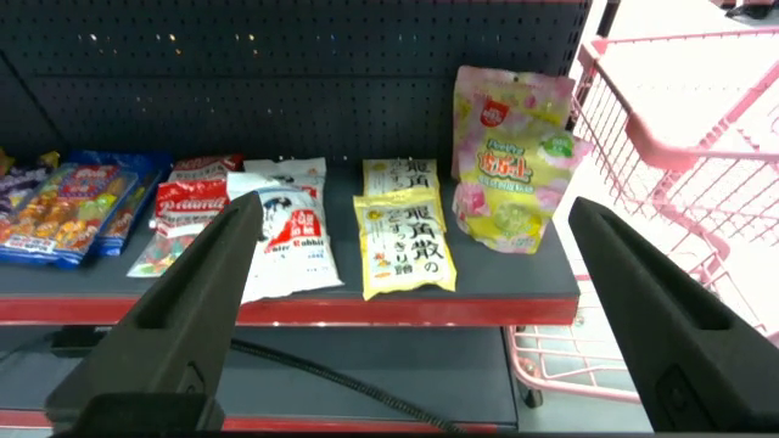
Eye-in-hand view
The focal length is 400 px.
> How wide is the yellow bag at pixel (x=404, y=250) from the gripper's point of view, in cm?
11.8 cm.
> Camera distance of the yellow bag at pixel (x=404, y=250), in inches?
22.2 in.
